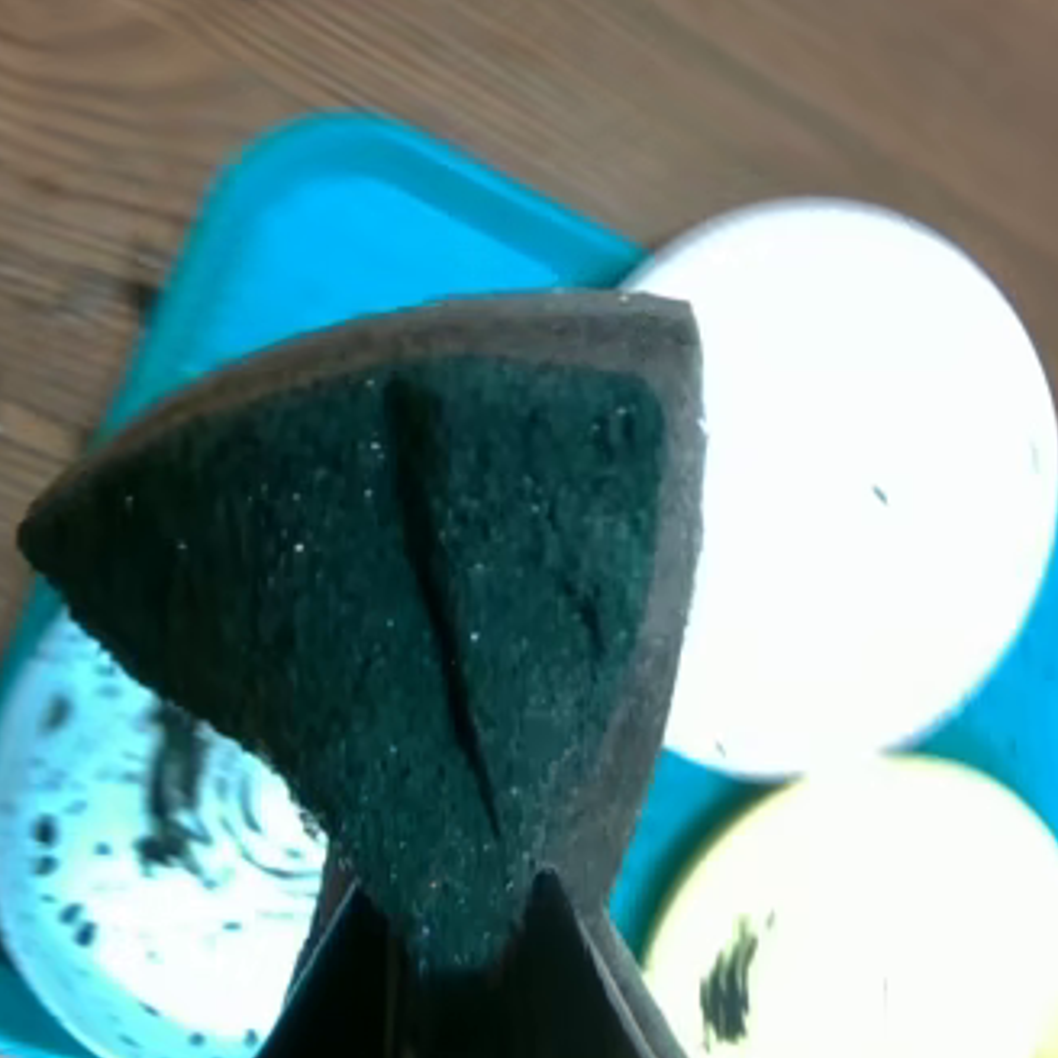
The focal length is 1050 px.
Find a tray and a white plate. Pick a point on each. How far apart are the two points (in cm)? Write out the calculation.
Tray: pixel (366, 220), depth: about 32.9 cm
White plate: pixel (882, 420), depth: about 36.1 cm
Difference in the image plane: about 18.5 cm
Depth difference = 36.1 - 32.9 = 3.2 cm
Total distance = sqrt(difference in the image plane^2 + depth difference^2) = sqrt(18.5^2 + 3.2^2) = 18.8 cm
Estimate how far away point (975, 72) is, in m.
0.39
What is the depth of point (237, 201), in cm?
31.1
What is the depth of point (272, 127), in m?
0.33
